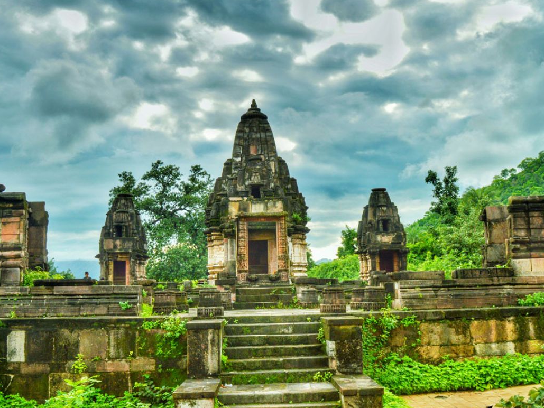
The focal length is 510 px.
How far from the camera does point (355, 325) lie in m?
7.85

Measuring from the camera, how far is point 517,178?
48.8 metres

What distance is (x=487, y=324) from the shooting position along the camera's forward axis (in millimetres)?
9588

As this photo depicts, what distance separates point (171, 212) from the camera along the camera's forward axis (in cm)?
3831

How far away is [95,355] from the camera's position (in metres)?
8.81

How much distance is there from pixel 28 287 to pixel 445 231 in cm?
2268

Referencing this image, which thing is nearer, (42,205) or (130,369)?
(130,369)

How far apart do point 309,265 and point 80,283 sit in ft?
120

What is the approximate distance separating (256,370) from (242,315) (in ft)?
6.62

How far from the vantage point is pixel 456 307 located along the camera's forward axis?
1023 centimetres

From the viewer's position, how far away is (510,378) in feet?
30.0

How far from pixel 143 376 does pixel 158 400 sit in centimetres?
50

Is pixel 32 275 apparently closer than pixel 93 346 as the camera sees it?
No

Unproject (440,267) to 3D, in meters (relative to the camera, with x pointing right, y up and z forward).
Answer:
(7.54, -2.86, 22.64)

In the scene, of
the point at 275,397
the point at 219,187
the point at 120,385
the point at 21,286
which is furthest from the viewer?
the point at 219,187

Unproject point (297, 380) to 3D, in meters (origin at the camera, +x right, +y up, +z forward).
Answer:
(0.39, -2.73, 7.81)

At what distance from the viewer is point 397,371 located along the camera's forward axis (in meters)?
9.03

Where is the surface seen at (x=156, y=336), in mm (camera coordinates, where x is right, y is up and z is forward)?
(-2017, -2309, 8827)

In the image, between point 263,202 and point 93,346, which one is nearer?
point 93,346

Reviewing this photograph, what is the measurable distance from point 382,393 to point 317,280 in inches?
352

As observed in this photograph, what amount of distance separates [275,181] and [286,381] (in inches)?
527

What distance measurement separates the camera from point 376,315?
9421 millimetres

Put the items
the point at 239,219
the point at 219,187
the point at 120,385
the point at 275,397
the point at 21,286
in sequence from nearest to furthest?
the point at 275,397
the point at 120,385
the point at 21,286
the point at 239,219
the point at 219,187
